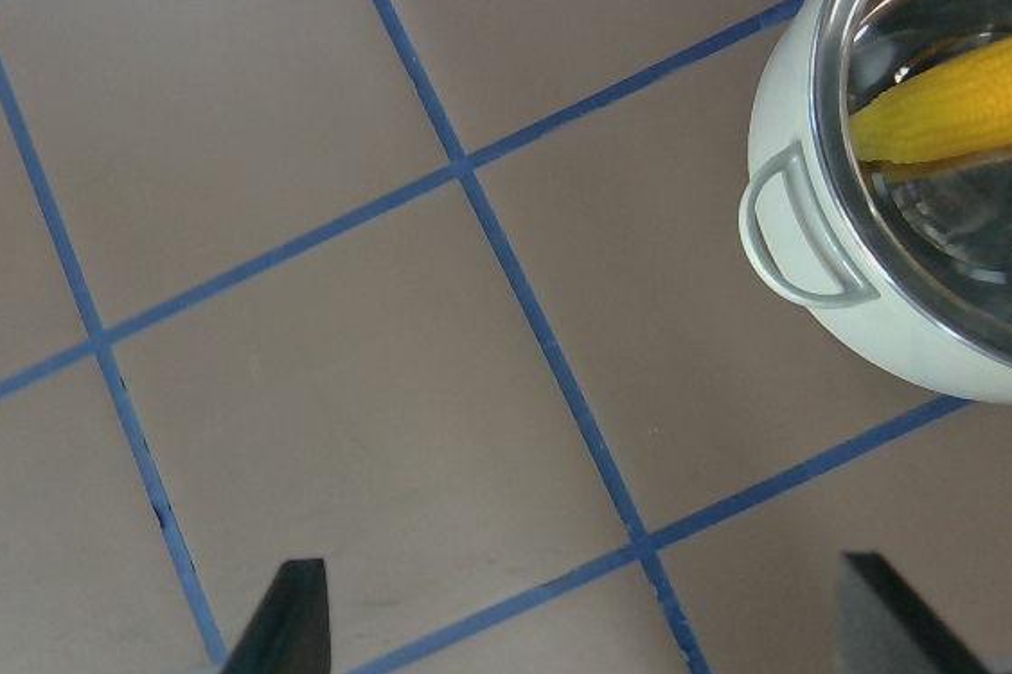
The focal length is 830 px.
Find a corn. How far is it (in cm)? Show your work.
Pixel: (1005, 94)
Edge pixels: (959, 56), (985, 150)
Size in pixels = √((985 − 959)² + (150 − 56)²) = 98 px
Actual size ≈ 4.5 cm
Distance = focal length × actual size / size in pixels = 830 × 4.5 / 98 = 38.1 cm
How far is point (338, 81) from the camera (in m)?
0.501
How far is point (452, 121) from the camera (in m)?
0.491
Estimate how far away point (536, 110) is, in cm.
48.6
